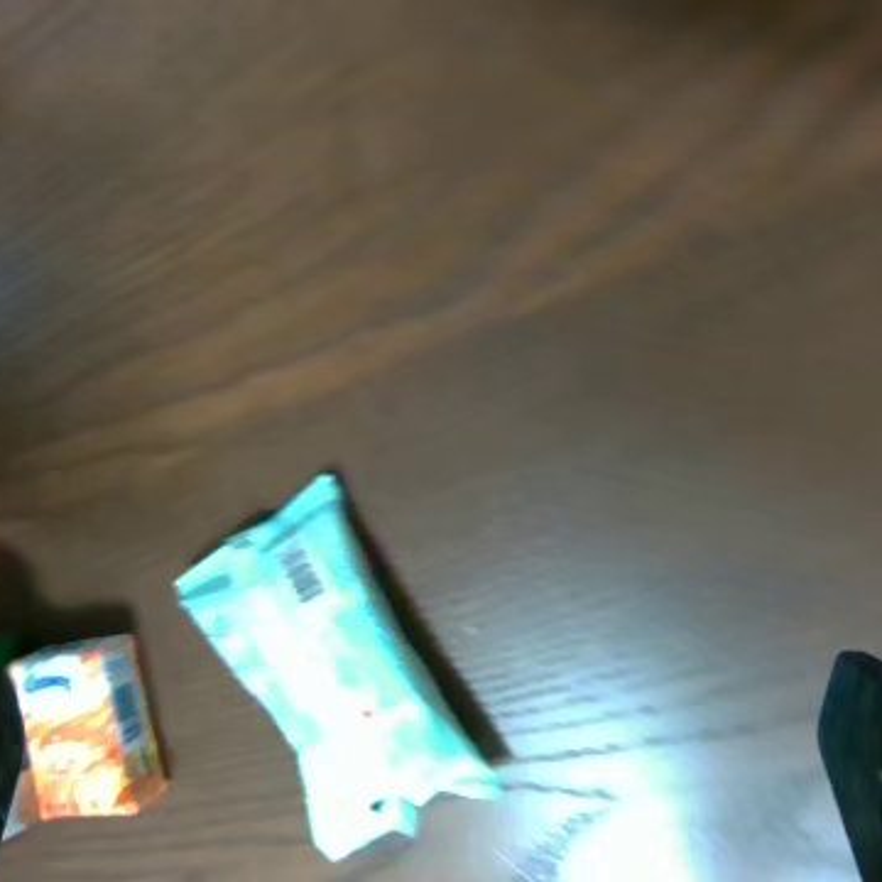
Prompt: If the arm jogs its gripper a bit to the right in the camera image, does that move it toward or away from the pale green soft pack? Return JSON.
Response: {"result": "away from"}

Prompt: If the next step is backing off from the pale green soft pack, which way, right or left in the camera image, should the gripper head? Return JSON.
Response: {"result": "right"}

